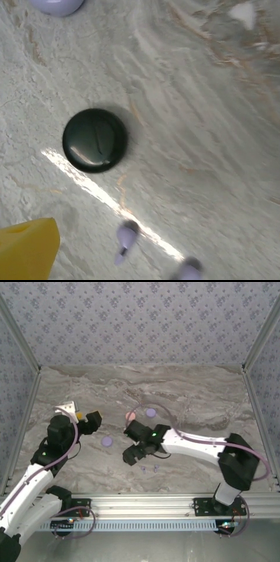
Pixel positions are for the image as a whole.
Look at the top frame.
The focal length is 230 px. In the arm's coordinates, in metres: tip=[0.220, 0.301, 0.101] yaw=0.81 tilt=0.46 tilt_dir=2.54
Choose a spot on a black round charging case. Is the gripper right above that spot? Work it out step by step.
Black round charging case: at (95, 140)
Spot straight below the gripper: (178, 186)
Gap right in the picture ≈ -0.059 m
Gap up in the picture ≈ 0.037 m
Picture right, in the arm's axes = (cos(yaw), sin(yaw)) = (cos(0.81), sin(0.81)) = (0.689, 0.724)
Picture up, in the arm's axes = (-sin(yaw), cos(yaw)) = (-0.724, 0.689)
Move = gap right × picture right + gap up × picture up = -0.059 × (0.689, 0.724) + 0.037 × (-0.724, 0.689) = (-0.067, -0.017) m
New position = tip + move = (0.220, 0.301) + (-0.067, -0.017) = (0.153, 0.284) m
Distance to move = √((-0.067)² + (-0.017)²) = 0.069 m
Lined up (within 0.02 m)? 0.069 ≥ 0.02, so no
